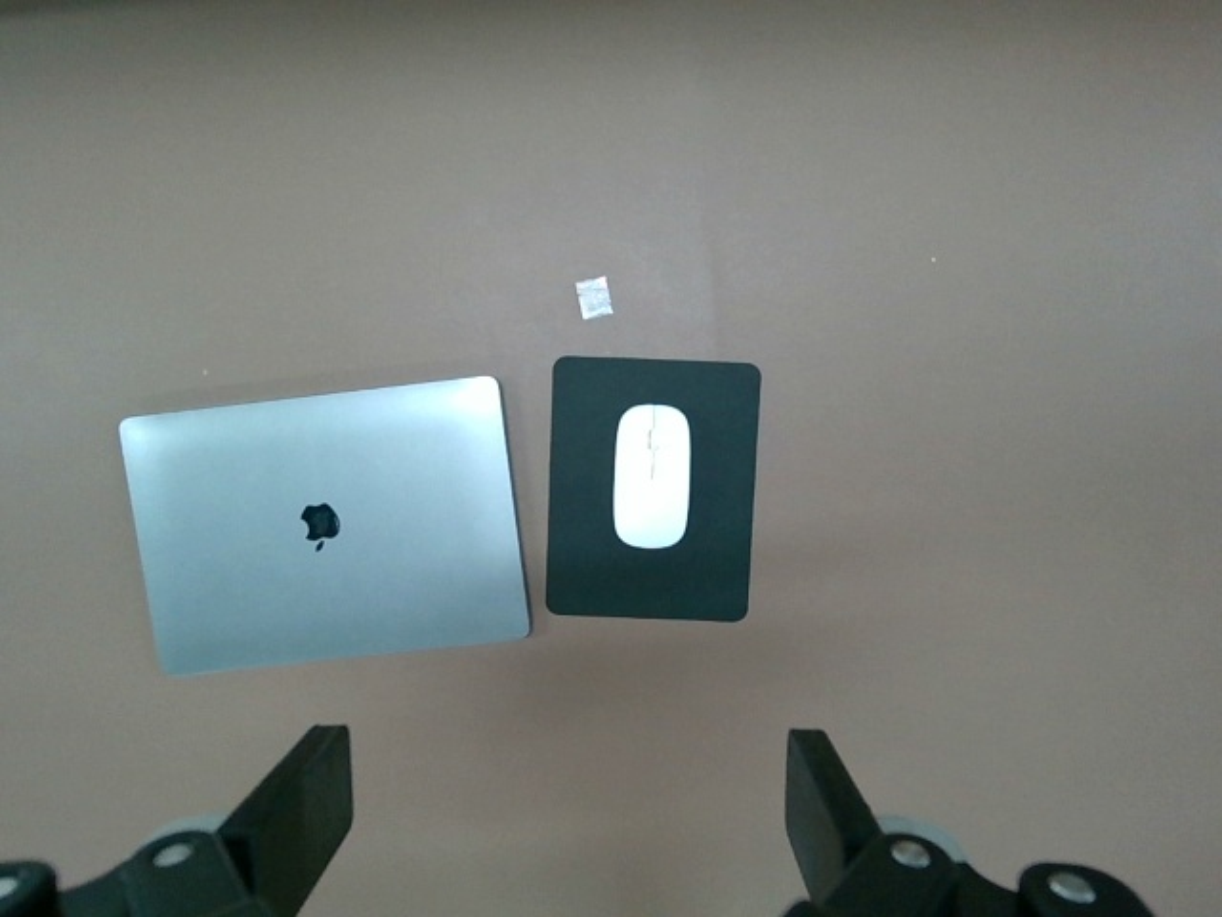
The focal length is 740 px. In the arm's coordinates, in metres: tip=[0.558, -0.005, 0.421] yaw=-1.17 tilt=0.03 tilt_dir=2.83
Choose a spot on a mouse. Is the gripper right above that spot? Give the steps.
Mouse: at (652, 476)
Where the gripper would land: (616, 483)
Error right in the picture ≈ 0.028 m
Error up in the picture ≈ 0.005 m
Picture right, in the arm's axes = (cos(yaw), sin(yaw)) = (cos(-1.17), sin(-1.17)) = (0.390, -0.921)
Picture up, in the arm's axes = (-sin(yaw), cos(yaw)) = (0.921, 0.390)
Move = error right × picture right + error up × picture up = 0.028 × (0.390, -0.921) + 0.005 × (0.921, 0.390) = (0.016, -0.024) m
New position = tip + move = (0.558, -0.005) + (0.016, -0.024) = (0.574, -0.029) m
Distance to move = √(0.016² + (-0.024)²) = 0.029 m
Lined up (within 0.02 m)? 0.029 ≥ 0.02, so no
